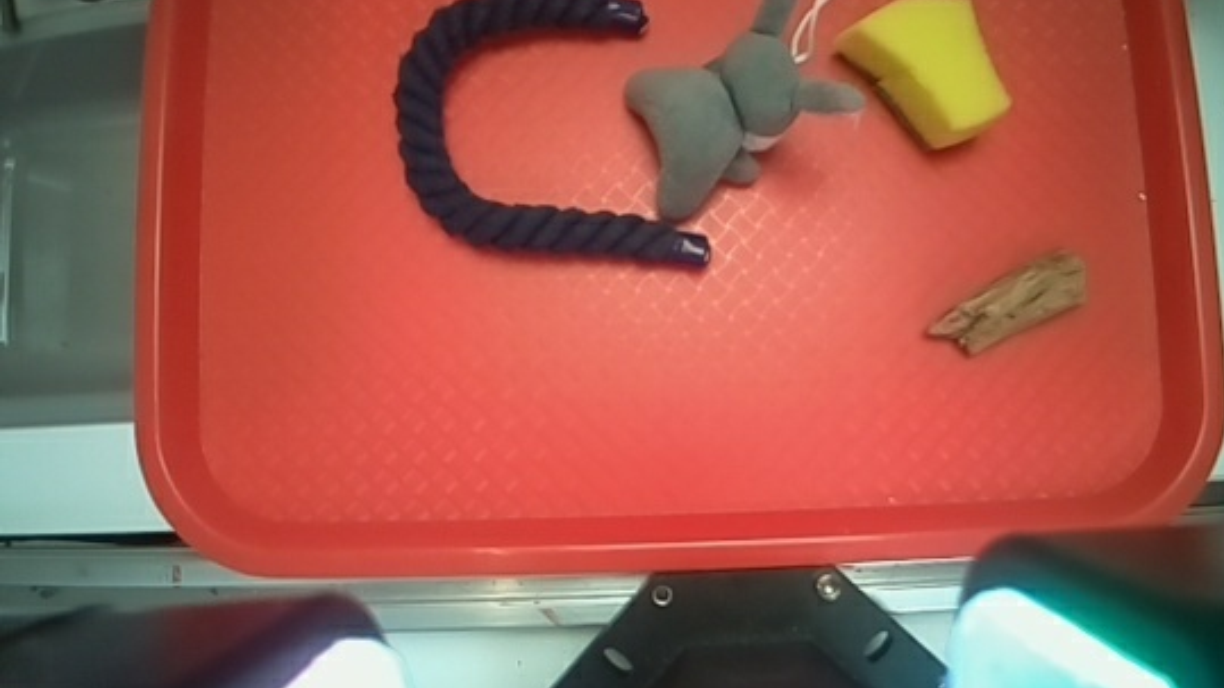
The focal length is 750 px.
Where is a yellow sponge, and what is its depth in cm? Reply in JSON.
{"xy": [925, 69], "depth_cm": 26.7}
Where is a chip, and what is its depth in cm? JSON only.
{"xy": [1009, 305], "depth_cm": 27.7}
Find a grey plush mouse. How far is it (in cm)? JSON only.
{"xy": [721, 110], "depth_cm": 25.8}
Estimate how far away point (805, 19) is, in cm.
29.5
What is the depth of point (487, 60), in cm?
29.3
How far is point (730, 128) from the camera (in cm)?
26.0
